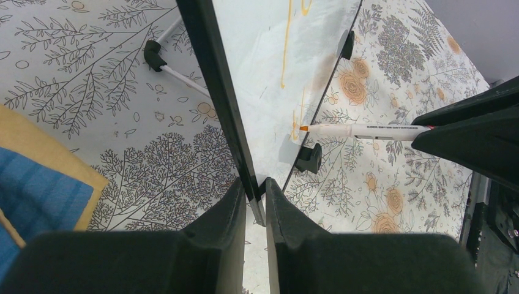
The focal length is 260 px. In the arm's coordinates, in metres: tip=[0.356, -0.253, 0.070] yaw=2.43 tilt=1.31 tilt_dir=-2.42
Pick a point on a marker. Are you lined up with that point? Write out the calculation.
Marker: at (390, 131)
Spot straight below the gripper: (220, 203)
Gap right in the image ≈ 0.081 m
Gap up in the image ≈ 0.036 m
Image right, in the arm's axes = (cos(yaw), sin(yaw)) = (cos(2.43), sin(2.43)) = (-0.757, 0.653)
Image up, in the arm's axes = (-sin(yaw), cos(yaw)) = (-0.653, -0.757)
Move = gap right · image right + gap up · image up = 0.081 · (-0.757, 0.653) + 0.036 · (-0.653, -0.757) = (-0.085, 0.026) m
Goal = tip + move = (0.356, -0.253) + (-0.085, 0.026) = (0.271, -0.227) m
Length of the move = √((-0.085)² + 0.026²) = 0.089 m
Lined up (within 0.02 m)? 0.089 ≥ 0.02, so no
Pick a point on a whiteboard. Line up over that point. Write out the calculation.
Whiteboard: at (283, 35)
Spot straight below the gripper: (220, 203)
Gap right in the image ≈ -0.024 m (as if seen from straight overhead; perspective puts the point's pixel right of the landing spot)
Gap up in the image ≈ 0.035 m
Image right, in the arm's axes = (cos(yaw), sin(yaw)) = (cos(2.43), sin(2.43)) = (-0.757, 0.653)
Image up, in the arm's axes = (-sin(yaw), cos(yaw)) = (-0.653, -0.757)
Move = gap right · image right + gap up · image up = -0.024 · (-0.757, 0.653) + 0.035 · (-0.653, -0.757) = (-0.005, -0.042) m
Goal = tip + move = (0.356, -0.253) + (-0.005, -0.042) = (0.351, -0.295) m
Length of the move = √((-0.005)² + (-0.042)²) = 0.042 m
Lined up before moving (within 0.02 m)? 0.042 ≥ 0.02, so no
